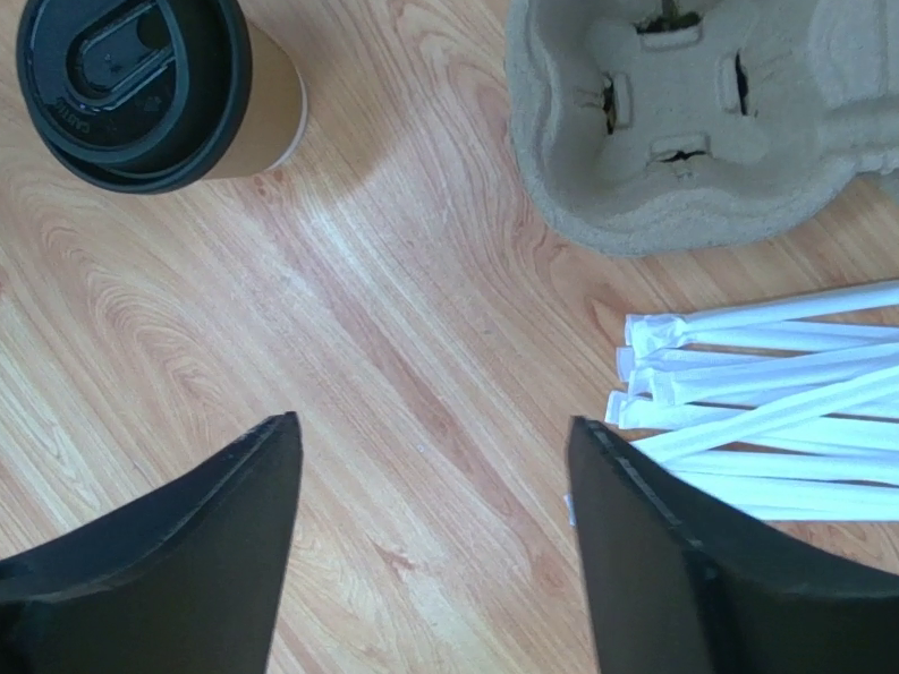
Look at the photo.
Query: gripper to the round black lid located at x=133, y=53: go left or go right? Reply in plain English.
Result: In this image, the round black lid located at x=133, y=53 sits on the gripper's left.
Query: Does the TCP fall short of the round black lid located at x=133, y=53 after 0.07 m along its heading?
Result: Yes
